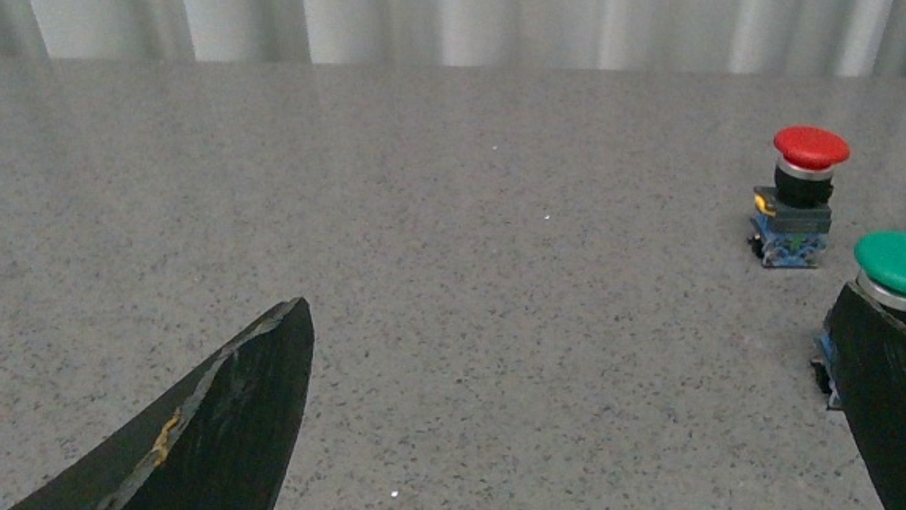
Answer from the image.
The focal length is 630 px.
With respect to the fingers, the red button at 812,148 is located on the right.
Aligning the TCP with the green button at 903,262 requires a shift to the right.
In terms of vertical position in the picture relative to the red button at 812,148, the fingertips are further down.
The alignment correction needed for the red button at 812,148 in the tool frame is 15.6 cm right and 8.2 cm down.
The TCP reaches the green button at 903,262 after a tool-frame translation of 15.1 cm right, 8.2 cm down and 12.0 cm forward.
